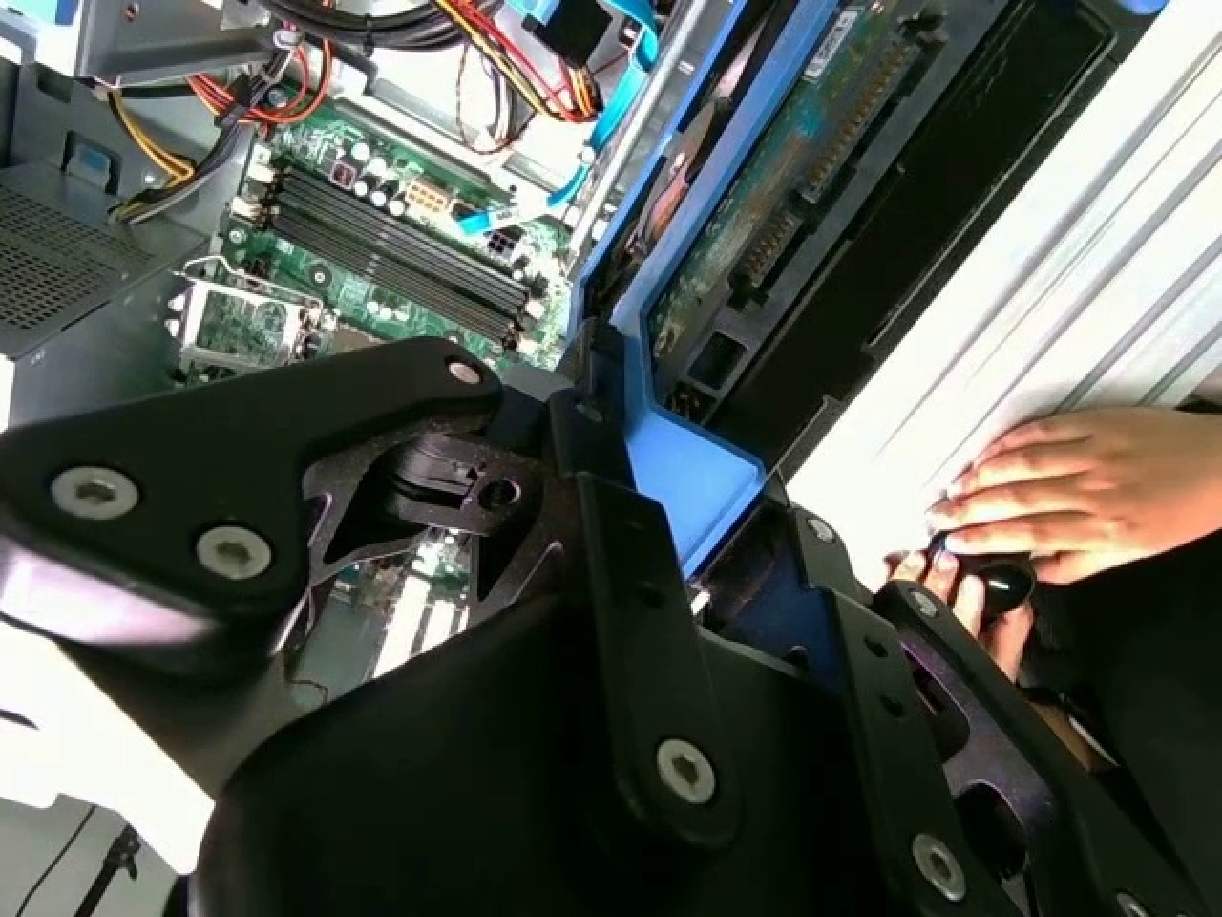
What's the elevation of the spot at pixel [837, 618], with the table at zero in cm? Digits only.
32.1
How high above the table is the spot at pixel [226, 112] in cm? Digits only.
4.8
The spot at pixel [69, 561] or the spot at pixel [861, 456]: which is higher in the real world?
spot at pixel [69, 561]
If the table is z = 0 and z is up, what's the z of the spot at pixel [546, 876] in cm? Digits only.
36.1
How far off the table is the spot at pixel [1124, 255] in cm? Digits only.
0.0
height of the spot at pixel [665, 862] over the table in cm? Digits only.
36.0
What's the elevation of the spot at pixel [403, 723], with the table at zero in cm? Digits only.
35.1
